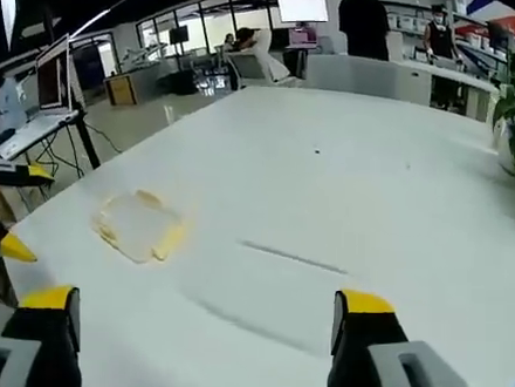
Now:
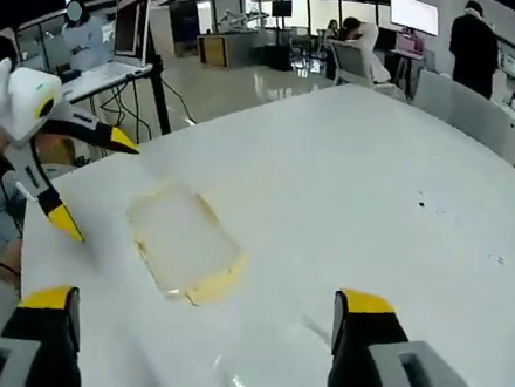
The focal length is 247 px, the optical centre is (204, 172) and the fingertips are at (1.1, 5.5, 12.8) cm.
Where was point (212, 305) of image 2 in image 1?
[173, 255]
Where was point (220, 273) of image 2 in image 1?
[173, 233]
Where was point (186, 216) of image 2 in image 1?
[137, 209]
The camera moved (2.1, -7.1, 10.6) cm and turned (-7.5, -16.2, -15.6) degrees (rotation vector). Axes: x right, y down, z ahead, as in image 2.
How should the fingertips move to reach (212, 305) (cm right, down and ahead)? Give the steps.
Same point in image 1: (173, 255)
Lens distortion: too large to triangulate
Depth by eye ≈ 23.1 cm
Right of the camera ≈ 0.9 cm
Down from the camera ≈ 13.8 cm
Offset = (right, down, depth) − fingertips = (0.9, 13.8, 23.1) − (1.1, 5.5, 12.8) = (-0.2, 8.3, 10.3) cm
Between the fingers? no
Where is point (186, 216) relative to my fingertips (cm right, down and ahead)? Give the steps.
Same point in image 1: (137, 209)
Lens distortion: small
With the camera's turn undone = (137, 209) rotated by (7.5, 16.2, 15.6) degrees = (205, 167)
Shift in y = 167 − 216 = -49 px
Pixels from centre = 167 − 172 = -5 px
Depth = (focal length × move down − pixels from centre × move ahead) / shift = (247 × (-7.1) − (-5) × 10.6) / (-49) = (-1753.7 − (-53)) / (-49) = -1700.7 / (-49) = 34.7 cm
Right of the camera = (x − centre x) × depth / focal length = (186 − 204) × 34.7 / 247 = -2.5 cm
Down from the camera = (y − centre y) × depth / focal length = (216 − 172) × 34.7 / 247 = 6.2 cm
Offset = (right, down, depth) − fingertips = (-2.5, 6.2, 34.7) − (1.1, 5.5, 12.8) = (-3.6, 0.7, 21.9) cm
Between the fingers? no
